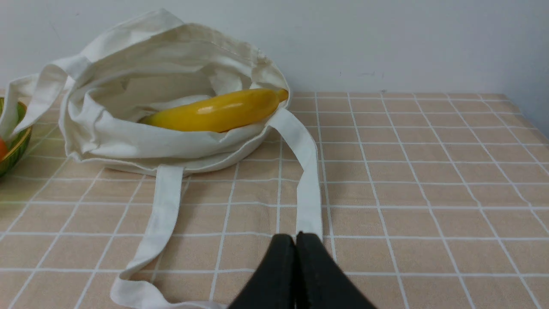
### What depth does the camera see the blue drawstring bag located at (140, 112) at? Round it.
I'd need a view that shows the blue drawstring bag, and this one doesn't.

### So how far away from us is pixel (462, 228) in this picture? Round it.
roughly 36 cm

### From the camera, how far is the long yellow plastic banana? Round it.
roughly 41 cm

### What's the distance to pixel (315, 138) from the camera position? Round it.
roughly 49 cm

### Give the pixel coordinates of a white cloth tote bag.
(128, 141)

